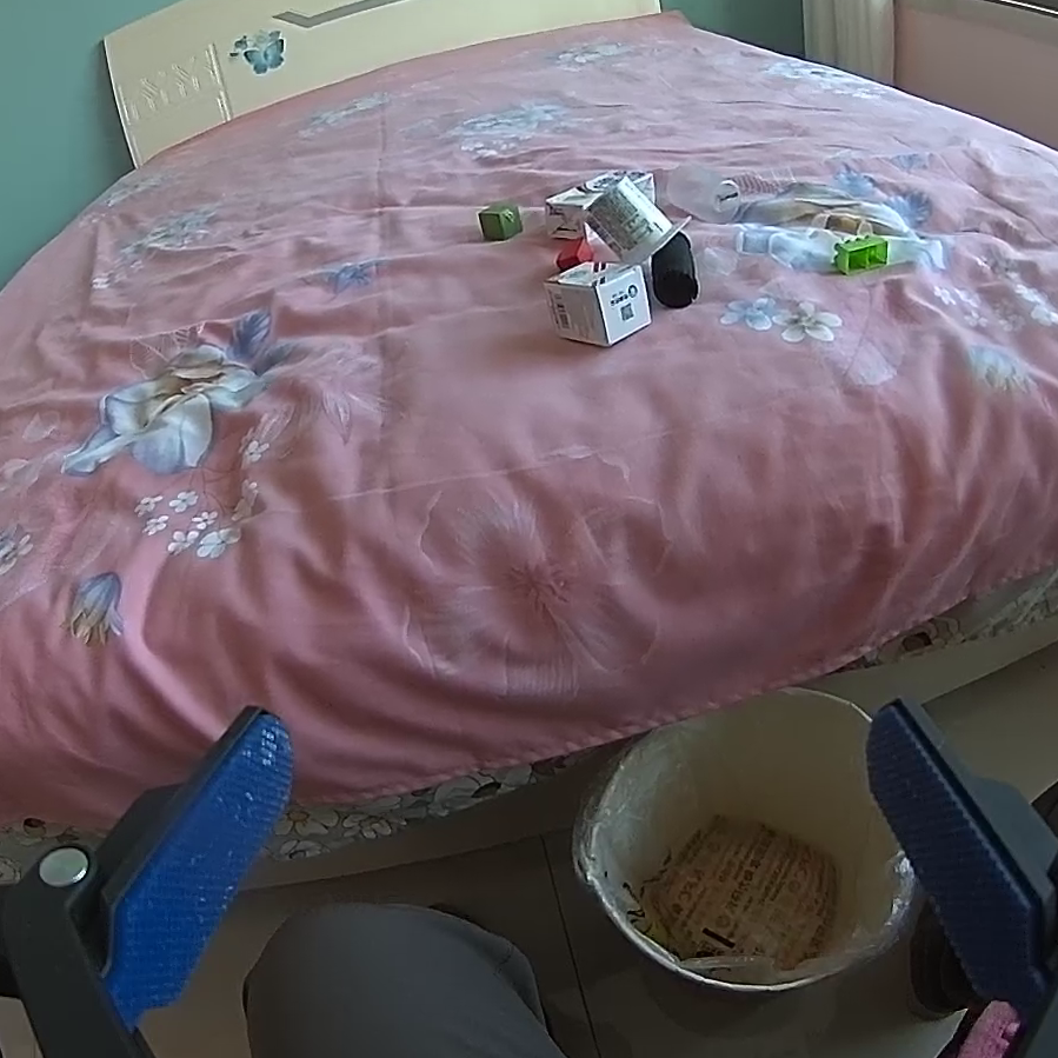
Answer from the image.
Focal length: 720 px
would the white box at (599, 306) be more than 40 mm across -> yep
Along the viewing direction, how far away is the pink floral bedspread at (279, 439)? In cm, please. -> I'd say 46.2 cm.
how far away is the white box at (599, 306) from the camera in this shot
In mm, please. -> It's about 460 mm away.
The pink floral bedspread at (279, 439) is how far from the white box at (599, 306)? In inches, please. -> roughly 9.2 in
